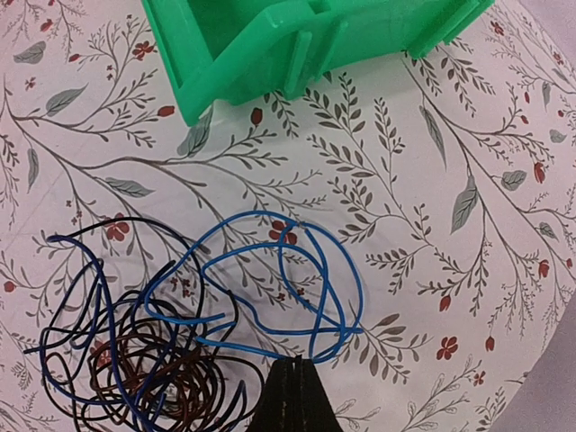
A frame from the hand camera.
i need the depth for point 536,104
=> 7 inches
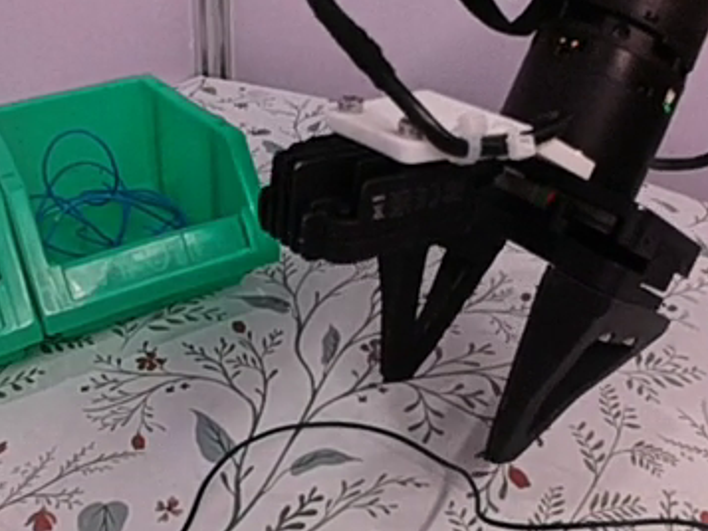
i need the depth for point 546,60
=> 8 inches
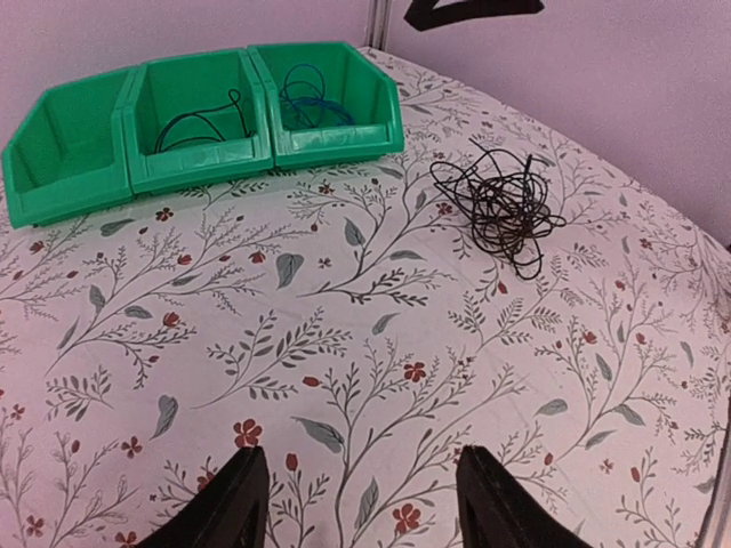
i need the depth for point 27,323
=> 8 inches
